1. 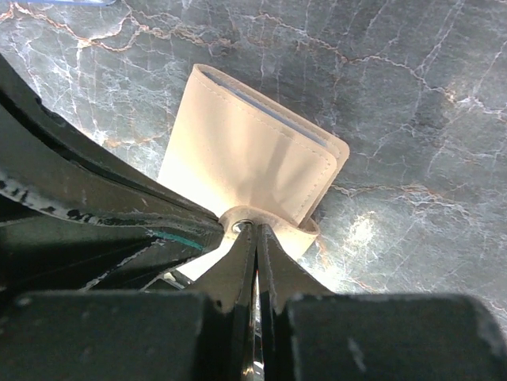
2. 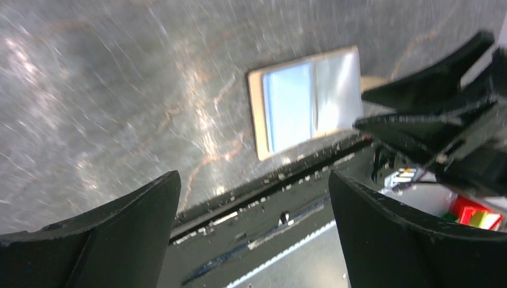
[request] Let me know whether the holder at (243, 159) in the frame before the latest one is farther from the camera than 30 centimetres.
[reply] No
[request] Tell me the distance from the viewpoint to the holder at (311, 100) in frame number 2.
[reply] The image puts the holder at (311, 100) in frame number 2 at a depth of 30.8 centimetres.
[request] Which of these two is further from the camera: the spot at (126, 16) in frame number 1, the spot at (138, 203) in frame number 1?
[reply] Of the spot at (126, 16) in frame number 1 and the spot at (138, 203) in frame number 1, the camera is farther from the spot at (126, 16) in frame number 1.
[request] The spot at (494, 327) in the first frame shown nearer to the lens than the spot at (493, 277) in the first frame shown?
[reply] Yes
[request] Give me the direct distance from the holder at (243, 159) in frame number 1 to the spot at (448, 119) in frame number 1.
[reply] The segment joining the holder at (243, 159) in frame number 1 and the spot at (448, 119) in frame number 1 has a length of 8.2 centimetres.
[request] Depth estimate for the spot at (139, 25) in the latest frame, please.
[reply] The camera depth at the spot at (139, 25) in the latest frame is 20.2 centimetres.
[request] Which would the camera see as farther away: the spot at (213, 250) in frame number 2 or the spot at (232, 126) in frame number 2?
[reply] Between the spot at (213, 250) in frame number 2 and the spot at (232, 126) in frame number 2, the one lying at greater depth is the spot at (213, 250) in frame number 2.
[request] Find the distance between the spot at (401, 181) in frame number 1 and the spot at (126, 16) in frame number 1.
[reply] Going straight from the spot at (401, 181) in frame number 1 to the spot at (126, 16) in frame number 1 covers 14.9 centimetres.
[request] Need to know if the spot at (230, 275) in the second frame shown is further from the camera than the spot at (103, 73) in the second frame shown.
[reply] Yes
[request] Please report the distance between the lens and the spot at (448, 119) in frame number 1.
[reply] The distance between the lens and the spot at (448, 119) in frame number 1 is 12.8 centimetres.
